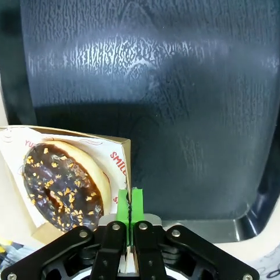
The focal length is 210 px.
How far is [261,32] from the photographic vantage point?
0.149 metres

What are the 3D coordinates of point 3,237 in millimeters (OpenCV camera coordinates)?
(-282, 203, 341)

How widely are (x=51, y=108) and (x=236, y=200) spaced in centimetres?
23.3

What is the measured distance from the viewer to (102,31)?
162mm

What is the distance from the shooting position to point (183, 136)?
200mm

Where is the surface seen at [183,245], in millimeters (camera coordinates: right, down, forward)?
(20, 48, 87)

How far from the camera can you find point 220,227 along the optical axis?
0.800 feet

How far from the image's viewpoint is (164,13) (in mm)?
152

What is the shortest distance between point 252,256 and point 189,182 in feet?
0.729

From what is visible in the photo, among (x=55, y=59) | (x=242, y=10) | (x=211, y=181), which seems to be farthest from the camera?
(x=211, y=181)

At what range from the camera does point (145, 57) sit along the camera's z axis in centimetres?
17.0

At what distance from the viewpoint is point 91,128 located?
204 millimetres

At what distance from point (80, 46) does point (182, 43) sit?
8.7cm

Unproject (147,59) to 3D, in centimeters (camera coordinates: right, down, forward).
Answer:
(0.7, -6.8, 17.0)

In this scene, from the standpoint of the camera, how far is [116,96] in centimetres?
18.7

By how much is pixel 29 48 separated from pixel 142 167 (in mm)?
167

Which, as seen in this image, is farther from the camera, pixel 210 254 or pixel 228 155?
pixel 228 155

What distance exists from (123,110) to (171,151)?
0.063 meters

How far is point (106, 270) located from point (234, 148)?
175 millimetres

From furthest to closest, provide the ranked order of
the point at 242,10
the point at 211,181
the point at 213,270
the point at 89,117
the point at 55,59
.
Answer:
1. the point at 211,181
2. the point at 89,117
3. the point at 55,59
4. the point at 242,10
5. the point at 213,270

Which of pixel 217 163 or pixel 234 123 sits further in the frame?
pixel 217 163

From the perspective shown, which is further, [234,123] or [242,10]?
[234,123]

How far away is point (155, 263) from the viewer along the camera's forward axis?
7.4 centimetres
